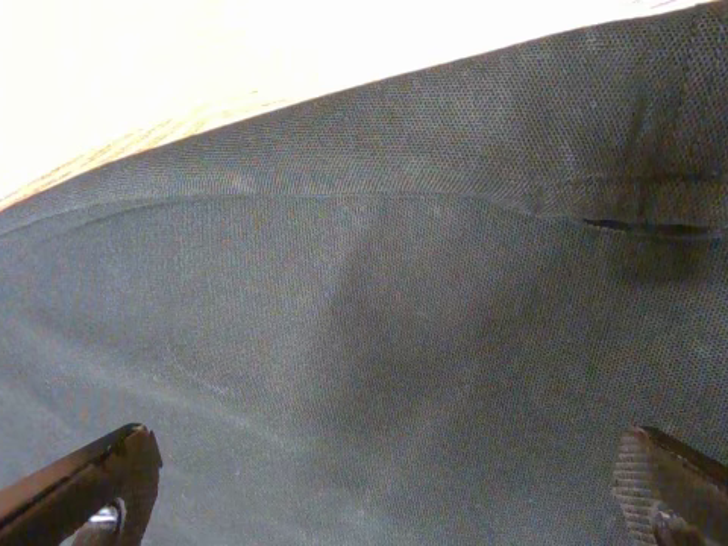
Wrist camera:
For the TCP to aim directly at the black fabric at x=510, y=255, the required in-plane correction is 0.034 m to the right and 0.018 m up.
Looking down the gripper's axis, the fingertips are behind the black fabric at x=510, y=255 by 0.055 m.
